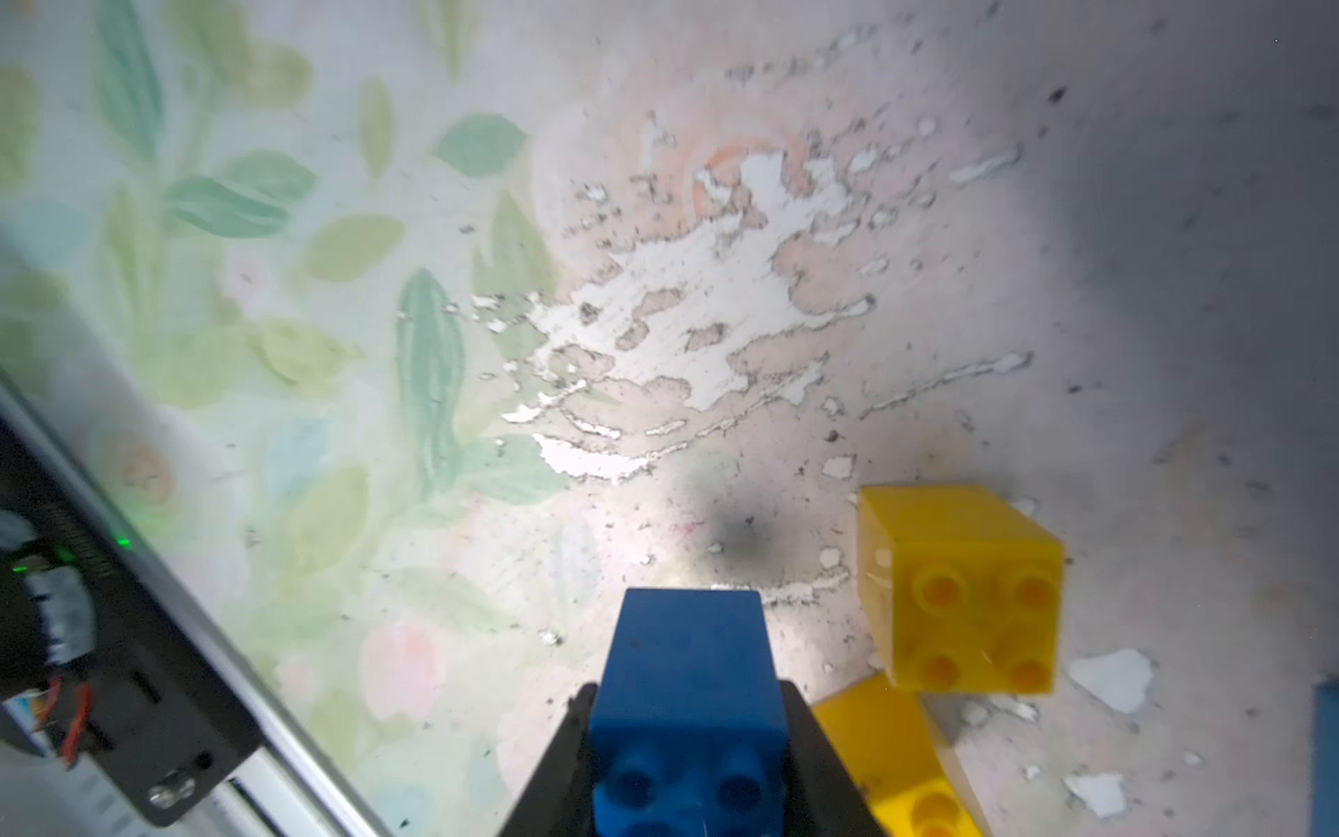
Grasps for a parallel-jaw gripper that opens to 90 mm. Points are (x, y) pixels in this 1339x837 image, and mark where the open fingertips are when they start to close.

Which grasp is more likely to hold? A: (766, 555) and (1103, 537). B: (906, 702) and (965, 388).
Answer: A

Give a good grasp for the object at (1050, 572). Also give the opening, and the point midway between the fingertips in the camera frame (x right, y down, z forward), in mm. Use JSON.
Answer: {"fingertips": [[770, 536], [1096, 572]], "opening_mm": 78, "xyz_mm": [63, 28, 119]}

